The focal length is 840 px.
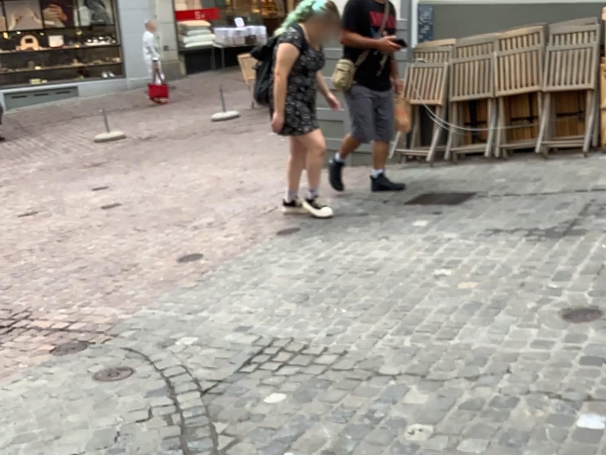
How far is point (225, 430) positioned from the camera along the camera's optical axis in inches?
119

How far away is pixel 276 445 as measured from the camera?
2.85m

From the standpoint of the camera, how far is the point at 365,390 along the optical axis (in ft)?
10.5

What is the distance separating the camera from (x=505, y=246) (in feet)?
15.5

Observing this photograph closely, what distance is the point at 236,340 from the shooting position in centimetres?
397

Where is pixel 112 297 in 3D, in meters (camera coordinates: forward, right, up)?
(5.02, -1.12, -0.42)

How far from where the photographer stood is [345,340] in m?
3.76

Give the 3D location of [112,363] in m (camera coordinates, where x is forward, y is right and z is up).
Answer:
(3.89, -0.87, -0.63)

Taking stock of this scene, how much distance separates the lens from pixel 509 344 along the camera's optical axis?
3.41 m

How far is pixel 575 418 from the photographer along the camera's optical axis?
273 cm

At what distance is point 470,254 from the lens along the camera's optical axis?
4.70 m
